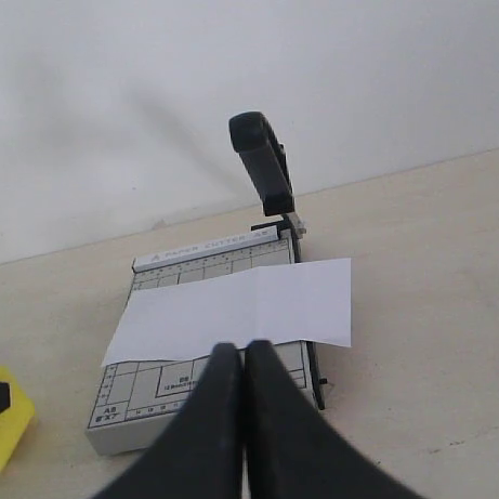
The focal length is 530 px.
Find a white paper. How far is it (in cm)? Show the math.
Location: (279, 303)
Edge pixels: (120, 320), (350, 302)
Size in the image = √((350 - 120)² + (320 - 302)²) = 231 px
True size ≈ 21.8 cm
Distance = focal length · true size / size in the image = 530 · 21.8 / 231 = 50.0 cm
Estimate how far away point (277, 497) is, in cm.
6.4
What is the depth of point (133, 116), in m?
0.64
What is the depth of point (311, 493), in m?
0.06
